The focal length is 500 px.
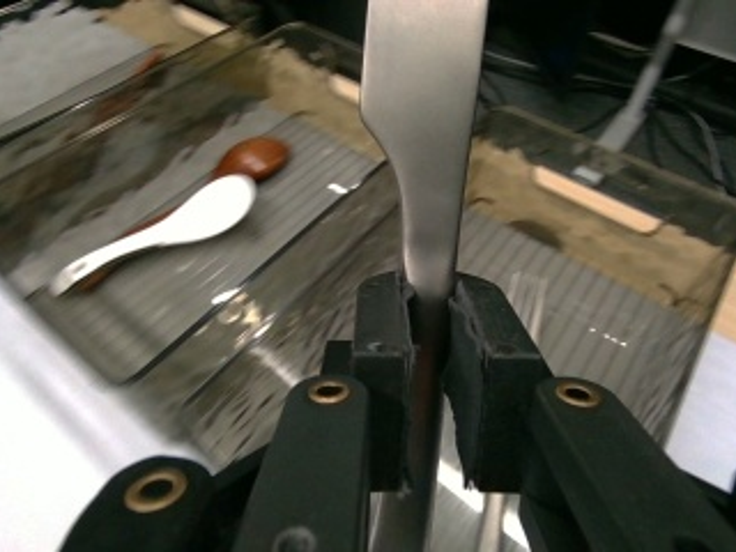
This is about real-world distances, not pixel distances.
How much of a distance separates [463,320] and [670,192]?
24.2 centimetres

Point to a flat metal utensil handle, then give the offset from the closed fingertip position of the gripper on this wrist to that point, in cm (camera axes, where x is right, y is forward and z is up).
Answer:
(422, 139), offset (-0.1, -2.3, 3.1)

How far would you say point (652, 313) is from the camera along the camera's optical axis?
304mm

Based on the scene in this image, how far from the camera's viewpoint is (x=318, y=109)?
0.405 meters

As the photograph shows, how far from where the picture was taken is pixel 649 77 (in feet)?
4.510

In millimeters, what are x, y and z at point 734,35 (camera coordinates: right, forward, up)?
(957, 1280, 627)

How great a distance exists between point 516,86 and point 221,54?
1457 millimetres

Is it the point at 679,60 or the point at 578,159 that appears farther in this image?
the point at 679,60

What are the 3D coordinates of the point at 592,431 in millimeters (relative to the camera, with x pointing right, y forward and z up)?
(28, 61, -19)

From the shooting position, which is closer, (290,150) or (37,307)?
(37,307)

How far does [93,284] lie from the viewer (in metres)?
0.314

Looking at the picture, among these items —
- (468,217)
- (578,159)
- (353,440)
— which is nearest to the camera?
(353,440)

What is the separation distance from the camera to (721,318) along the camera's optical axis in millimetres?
321

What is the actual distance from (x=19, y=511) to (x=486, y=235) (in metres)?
0.302

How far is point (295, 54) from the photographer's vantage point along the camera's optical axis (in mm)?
382

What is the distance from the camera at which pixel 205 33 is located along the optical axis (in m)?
0.446

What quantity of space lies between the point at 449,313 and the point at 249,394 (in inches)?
6.24

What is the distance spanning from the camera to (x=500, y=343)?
0.076 m
